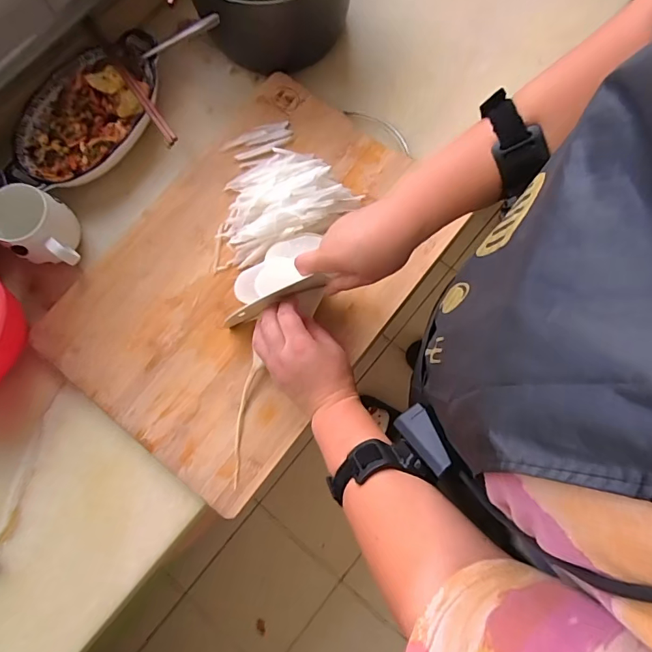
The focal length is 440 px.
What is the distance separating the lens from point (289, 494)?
4.331ft

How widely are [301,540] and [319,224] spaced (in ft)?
3.52

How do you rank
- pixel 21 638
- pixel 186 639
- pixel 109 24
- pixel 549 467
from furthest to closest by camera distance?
pixel 186 639
pixel 109 24
pixel 21 638
pixel 549 467

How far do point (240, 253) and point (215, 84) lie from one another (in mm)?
272

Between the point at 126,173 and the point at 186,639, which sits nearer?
the point at 126,173

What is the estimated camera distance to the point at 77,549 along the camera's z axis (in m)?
0.51

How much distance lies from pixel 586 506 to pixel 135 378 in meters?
0.49

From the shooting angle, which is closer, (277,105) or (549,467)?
(549,467)

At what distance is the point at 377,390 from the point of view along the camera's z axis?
4.165 ft

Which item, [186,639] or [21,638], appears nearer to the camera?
[21,638]

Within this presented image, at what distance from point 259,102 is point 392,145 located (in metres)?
0.19

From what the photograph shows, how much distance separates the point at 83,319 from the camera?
55.3 cm

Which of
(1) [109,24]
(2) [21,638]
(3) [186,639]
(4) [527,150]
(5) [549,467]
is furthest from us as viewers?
(3) [186,639]

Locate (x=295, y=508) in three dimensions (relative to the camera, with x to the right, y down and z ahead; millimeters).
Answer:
(-90, 540, 1317)

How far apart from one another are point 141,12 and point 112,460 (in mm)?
619

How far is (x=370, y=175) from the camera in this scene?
1.891 ft

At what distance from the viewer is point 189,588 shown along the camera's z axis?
120.1 centimetres

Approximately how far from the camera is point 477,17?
0.68 m

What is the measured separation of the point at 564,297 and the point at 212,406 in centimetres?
42.9

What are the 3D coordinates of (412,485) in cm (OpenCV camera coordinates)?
(6.6, 12.2, 34.1)

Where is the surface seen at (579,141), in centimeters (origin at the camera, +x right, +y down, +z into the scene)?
(11.6, -8.5, 20.4)

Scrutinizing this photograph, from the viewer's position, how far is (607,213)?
178 mm

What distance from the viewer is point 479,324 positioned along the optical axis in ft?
0.74
